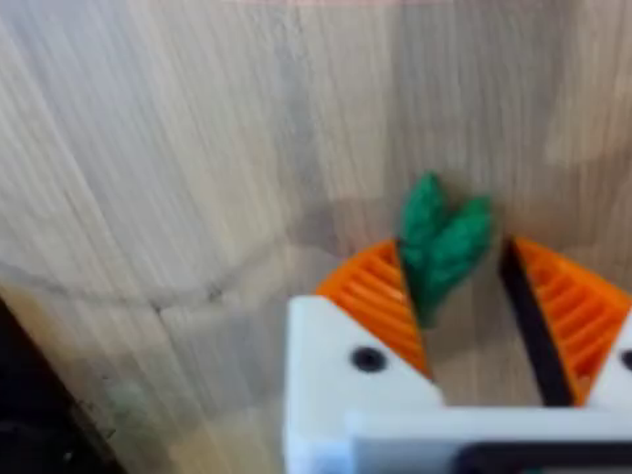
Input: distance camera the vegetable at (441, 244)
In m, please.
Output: I'd say 0.183 meters.
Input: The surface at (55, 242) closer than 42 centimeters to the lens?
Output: Yes
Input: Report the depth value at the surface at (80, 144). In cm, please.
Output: About 17.3 centimeters from the camera.
